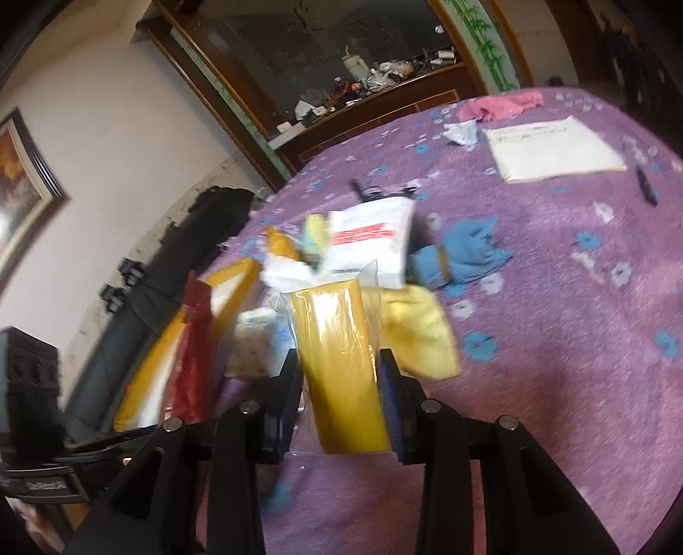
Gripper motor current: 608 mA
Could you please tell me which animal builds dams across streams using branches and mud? Beavers build dams across streams using branches and mud.
distance from camera to the yellow cloth @ (423, 337) in inches? Leave out the unit. 6.1
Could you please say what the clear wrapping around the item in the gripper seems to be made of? The clear wrapping seems to be made of thin plastic.
How far into the scene is the pink cloth @ (500, 105), counting from the camera in inches? Leave out the unit. 13.9
Tell me how far into the scene the yellow pack @ (342, 372) sits, measured from the camera. Measure in inches. Leave out the unit. 4.3
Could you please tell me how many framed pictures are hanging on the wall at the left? There is one framed picture on the wall at the left.
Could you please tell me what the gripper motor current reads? 608 mA
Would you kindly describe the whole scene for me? A dark gripper is holding a yellow pack above a table with a purple flowered cover. Several cloths and packets are piled up behind it, with a white sheet and a pink cloth farther back. A pale wall and a dark wooden unit with assorted items on it are in the background.
The blue cloth @ (465, 252) — depth in inches? Leave out the unit. 6.7
